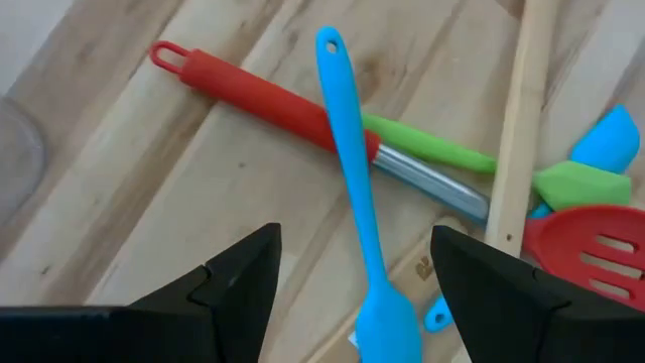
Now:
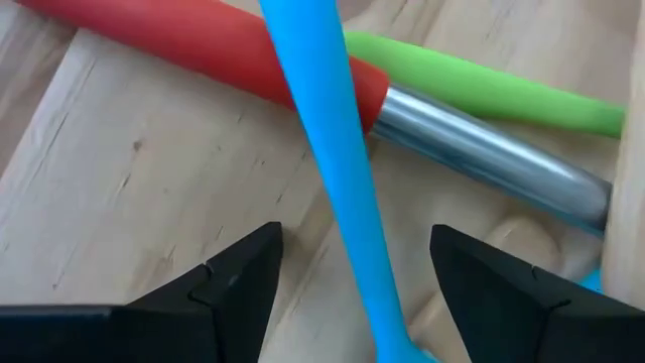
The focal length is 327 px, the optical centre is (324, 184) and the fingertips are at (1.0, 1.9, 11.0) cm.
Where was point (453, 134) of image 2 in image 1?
[412, 169]
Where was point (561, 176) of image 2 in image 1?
[467, 195]
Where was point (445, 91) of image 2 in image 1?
[409, 147]
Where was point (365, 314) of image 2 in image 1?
[364, 266]
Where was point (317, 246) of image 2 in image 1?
[335, 227]
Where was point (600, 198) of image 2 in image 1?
[485, 207]
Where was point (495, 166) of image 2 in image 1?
[434, 188]
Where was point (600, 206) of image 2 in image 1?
[485, 211]
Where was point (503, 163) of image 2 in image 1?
[438, 186]
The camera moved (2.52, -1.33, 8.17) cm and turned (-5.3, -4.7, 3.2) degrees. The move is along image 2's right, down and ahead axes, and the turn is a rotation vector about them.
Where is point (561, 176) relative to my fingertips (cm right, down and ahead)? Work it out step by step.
Same point in image 1: (467, 195)
Lens distortion: small
With the camera's turn undone = (467, 195) rotated by (5.3, 4.7, -3.2) degrees = (500, 155)
Disparity in x = 500 - 561 = -61 px
Pixels from centre = 500 - 324 = 176 px
Depth = (focal length · move right - pixels from centre · move ahead) / disparity = (327 · 2.52 - 176 · 8.17) / (-61) = (824.04 - 1437.92) / (-61) = -613.88 / (-61) = 10.1 cm
Right of the camera = (x - centre x) · depth / focal length = (561 - 324) · 10.1 / 327 = 7.3 cm
Down from the camera = (y - centre y) · depth / focal length = (176 - 184) · 10.1 / 327 = -0.2 cm
From the fingertips = (right, down, depth) - fingertips = (7.3, -0.2, 10.1) - (1.0, 1.9, 11.0) = (6.3, -2.1, -0.9) cm
Is that point where the fingertips would close? no
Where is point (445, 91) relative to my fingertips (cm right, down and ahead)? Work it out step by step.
Same point in image 1: (409, 147)
Lens distortion: small
With the camera's turn undone = (409, 147) rotated by (5.3, 4.7, -3.2) degrees = (437, 109)
Disparity in y = 109 - 91 = 18 px
Pixels from centre = 109 - 184 = -75 px
Depth = (focal length · move down - pixels from centre · move ahead) / disparity = (327 · (-1.33) - (-75) · 8.17) / 18 = (-434.91 - (-612.75)) / 18 = 177.84 / 18 = 9.9 cm
Right of the camera = (x - centre x) · depth / focal length = (445 - 324) · 9.9 / 327 = 3.7 cm
Down from the camera = (y - centre y) · depth / focal length = (91 - 184) · 9.9 / 327 = -2.8 cm
From the fingertips = (right, down, depth) - fingertips = (3.7, -2.8, 9.9) - (1.0, 1.9, 11.0) = (2.7, -4.7, -1.1) cm
Is that point where the fingertips would close? no
